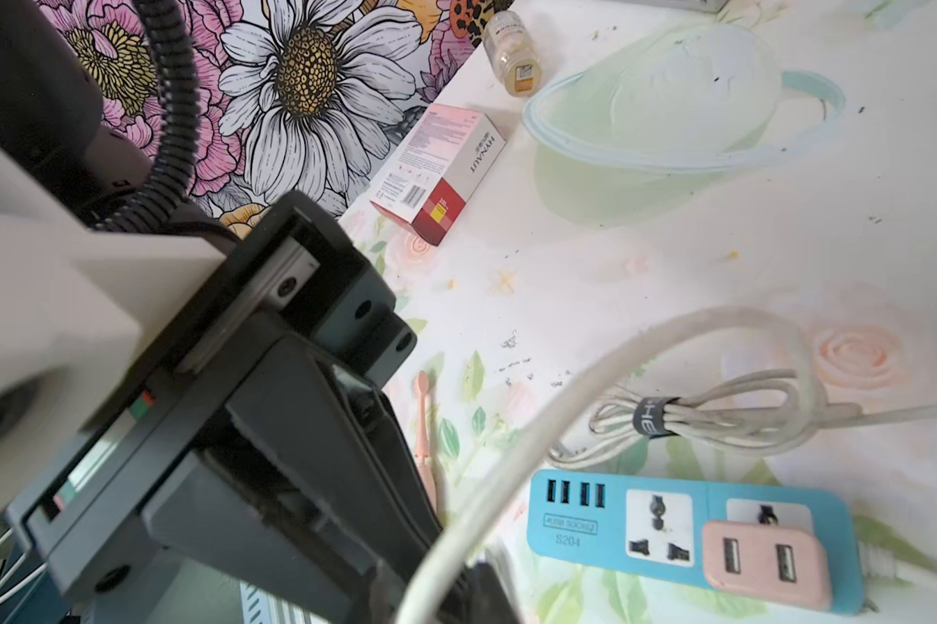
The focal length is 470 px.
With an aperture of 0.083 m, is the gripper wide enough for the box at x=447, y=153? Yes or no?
No
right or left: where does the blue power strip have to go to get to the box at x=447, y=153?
left
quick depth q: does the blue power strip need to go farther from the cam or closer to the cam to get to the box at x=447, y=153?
farther
